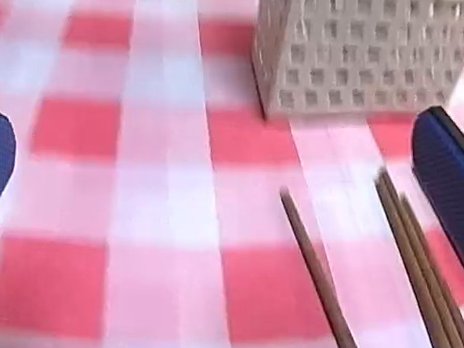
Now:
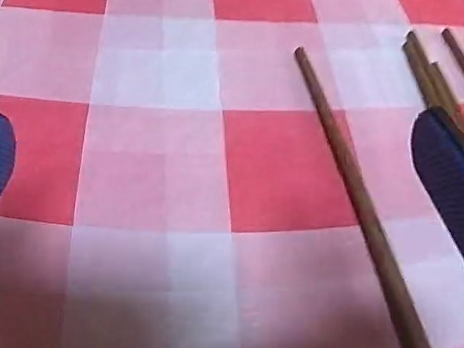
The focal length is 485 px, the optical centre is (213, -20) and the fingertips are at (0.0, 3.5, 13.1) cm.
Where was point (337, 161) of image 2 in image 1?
[316, 288]
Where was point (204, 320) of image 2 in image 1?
out of view
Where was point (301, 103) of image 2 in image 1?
[286, 238]
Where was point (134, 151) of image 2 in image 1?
[146, 282]
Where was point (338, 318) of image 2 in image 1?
out of view
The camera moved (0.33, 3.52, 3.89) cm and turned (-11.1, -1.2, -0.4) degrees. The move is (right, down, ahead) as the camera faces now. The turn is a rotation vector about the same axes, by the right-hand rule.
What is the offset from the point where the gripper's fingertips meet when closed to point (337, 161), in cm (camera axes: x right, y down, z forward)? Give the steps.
Match in image 1: (316, 288)
Lens distortion: too large to triangulate
Depth by eye ≈ 18.6 cm
Right of the camera ≈ 5.1 cm
Down from the camera ≈ 7.5 cm
From the fingertips = (right, down, depth) - fingertips = (5.1, 7.5, 18.6) - (0.0, 3.5, 13.1) = (5.1, 4.0, 5.5) cm
Is that point where the fingertips would close? no
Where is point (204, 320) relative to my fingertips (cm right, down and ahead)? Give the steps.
Match in image 1: out of view, so can't triangulate
Depth by eye ≈ 13.0 cm
Right of the camera ≈ -0.3 cm
Down from the camera ≈ 11.1 cm
From the fingertips = (right, down, depth) - fingertips = (-0.3, 11.1, 13.0) - (0.0, 3.5, 13.1) = (-0.3, 7.6, -0.1) cm
Is that point where the fingertips would close? no
